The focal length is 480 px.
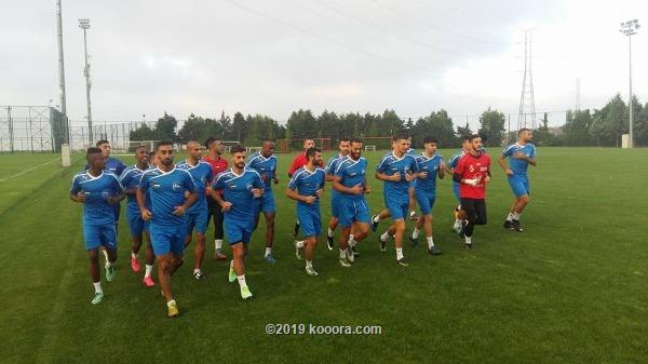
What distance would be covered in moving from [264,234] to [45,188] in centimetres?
1353

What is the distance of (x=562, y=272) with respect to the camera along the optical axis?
6.89 m

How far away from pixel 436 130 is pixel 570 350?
6190 cm

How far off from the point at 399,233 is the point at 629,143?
191 ft

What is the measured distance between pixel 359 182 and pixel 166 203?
3083 mm

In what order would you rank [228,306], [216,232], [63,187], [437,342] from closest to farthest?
1. [437,342]
2. [228,306]
3. [216,232]
4. [63,187]

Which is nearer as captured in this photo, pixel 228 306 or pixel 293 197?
pixel 228 306

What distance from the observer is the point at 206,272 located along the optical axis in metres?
7.55

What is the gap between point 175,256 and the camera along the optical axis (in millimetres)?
6211

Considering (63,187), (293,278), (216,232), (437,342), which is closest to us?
(437,342)

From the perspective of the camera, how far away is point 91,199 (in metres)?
6.52

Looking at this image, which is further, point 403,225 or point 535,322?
point 403,225

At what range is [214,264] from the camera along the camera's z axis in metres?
8.08

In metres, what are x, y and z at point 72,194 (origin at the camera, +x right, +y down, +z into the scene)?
(-3.39, 0.18, 6.47)

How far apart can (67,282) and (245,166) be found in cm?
317

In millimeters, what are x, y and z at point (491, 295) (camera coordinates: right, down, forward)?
(2116, 1429, 6035)

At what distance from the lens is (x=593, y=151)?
147ft

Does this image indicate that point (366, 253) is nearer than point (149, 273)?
No

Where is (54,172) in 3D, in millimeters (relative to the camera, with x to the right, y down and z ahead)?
(-15148, -546, 26922)

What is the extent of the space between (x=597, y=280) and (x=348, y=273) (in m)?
3.42

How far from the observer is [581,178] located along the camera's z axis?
2014 cm

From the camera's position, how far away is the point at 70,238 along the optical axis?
1022 cm

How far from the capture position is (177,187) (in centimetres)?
591
